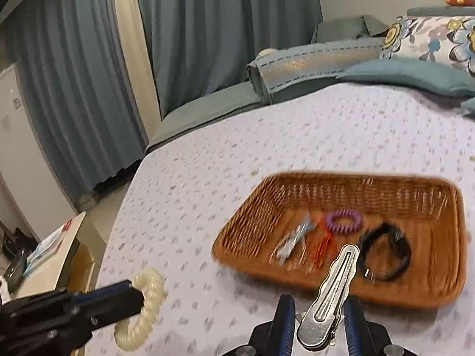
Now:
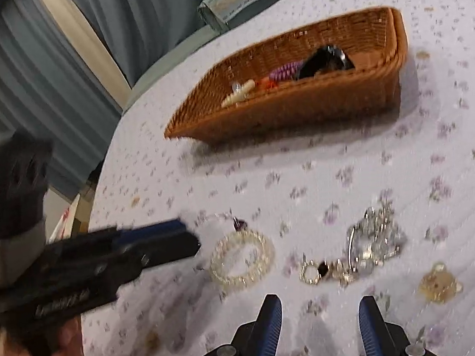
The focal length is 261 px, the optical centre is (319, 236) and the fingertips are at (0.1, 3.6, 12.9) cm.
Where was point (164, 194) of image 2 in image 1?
[201, 309]
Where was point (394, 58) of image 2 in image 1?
[456, 285]
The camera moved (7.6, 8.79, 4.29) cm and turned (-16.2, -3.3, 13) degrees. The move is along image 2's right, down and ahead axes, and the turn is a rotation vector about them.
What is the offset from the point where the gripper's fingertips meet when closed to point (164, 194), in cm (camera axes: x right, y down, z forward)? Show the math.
Same point in image 1: (201, 309)
Lens distortion: too large to triangulate
Depth by eye ≈ 28.4 cm
Right of the camera ≈ -19.5 cm
Down from the camera ≈ -5.3 cm
Offset = (right, down, depth) − fingertips = (-19.5, -5.3, 28.4) − (0.1, 3.6, 12.9) = (-19.6, -8.9, 15.5) cm
Would the fingertips close on that exact spot? no
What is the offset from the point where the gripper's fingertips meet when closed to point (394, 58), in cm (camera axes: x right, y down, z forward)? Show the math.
Same point in image 1: (456, 285)
Lens distortion: too large to triangulate
Depth by eye ≈ 15.3 cm
Right of the camera ≈ 5.5 cm
Down from the camera ≈ -13.1 cm
Offset = (right, down, depth) − fingertips = (5.5, -13.1, 15.3) − (0.1, 3.6, 12.9) = (5.4, -16.7, 2.4) cm
Would the fingertips close on that exact spot? no
